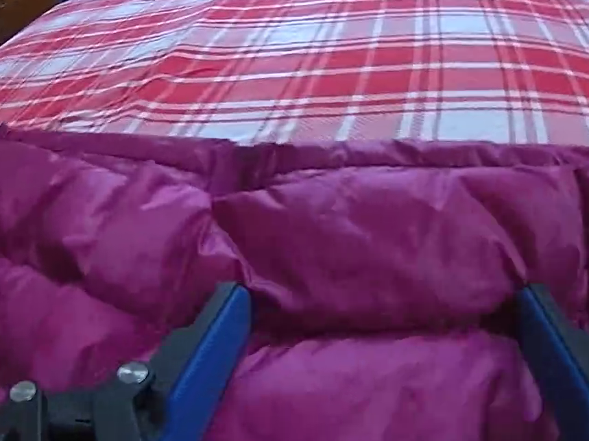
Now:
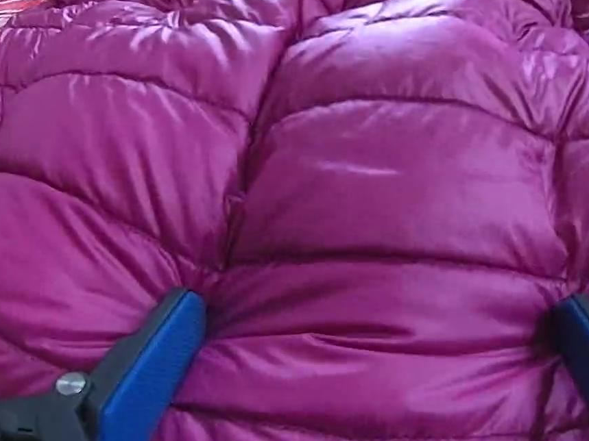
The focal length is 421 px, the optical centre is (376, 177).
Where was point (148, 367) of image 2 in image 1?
on the gripper
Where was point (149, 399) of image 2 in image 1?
on the gripper
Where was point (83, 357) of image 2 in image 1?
on the gripper
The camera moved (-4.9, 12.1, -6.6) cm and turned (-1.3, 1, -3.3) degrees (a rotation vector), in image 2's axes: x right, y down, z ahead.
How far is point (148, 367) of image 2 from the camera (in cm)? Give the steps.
Match in image 1: it moves with the camera, so can't triangulate
Depth: about 7.2 cm
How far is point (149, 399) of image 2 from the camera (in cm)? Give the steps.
Match in image 1: it moves with the camera, so can't triangulate
Depth: about 6.9 cm
